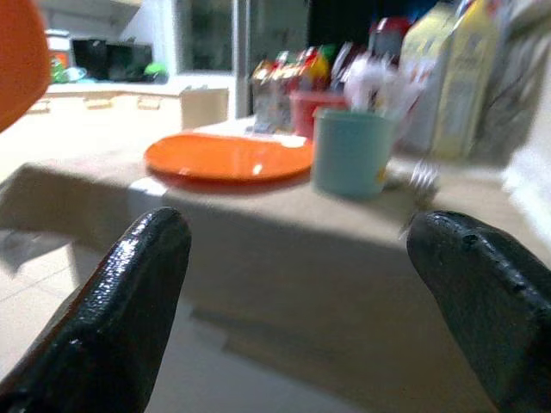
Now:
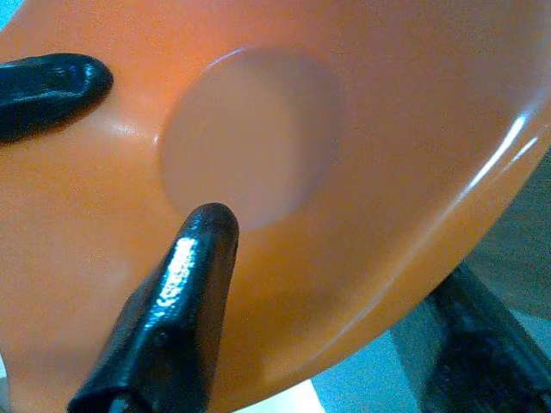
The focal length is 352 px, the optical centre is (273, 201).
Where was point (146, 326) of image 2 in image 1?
on the gripper
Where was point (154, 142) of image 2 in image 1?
out of view
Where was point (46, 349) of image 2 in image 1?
out of view
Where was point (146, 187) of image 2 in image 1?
out of view
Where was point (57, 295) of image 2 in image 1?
out of view
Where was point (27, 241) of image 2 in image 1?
out of view
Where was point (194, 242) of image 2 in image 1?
moved
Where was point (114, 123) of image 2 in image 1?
out of view
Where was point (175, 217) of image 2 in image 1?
out of view
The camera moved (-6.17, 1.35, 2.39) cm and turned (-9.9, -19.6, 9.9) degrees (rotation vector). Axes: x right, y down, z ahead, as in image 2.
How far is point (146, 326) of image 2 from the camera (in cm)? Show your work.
Match in image 1: it moves with the camera, so can't triangulate
Depth: about 5.8 cm
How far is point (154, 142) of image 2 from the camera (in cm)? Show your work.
Match in image 1: out of view, so can't triangulate
Depth: about 17.8 cm
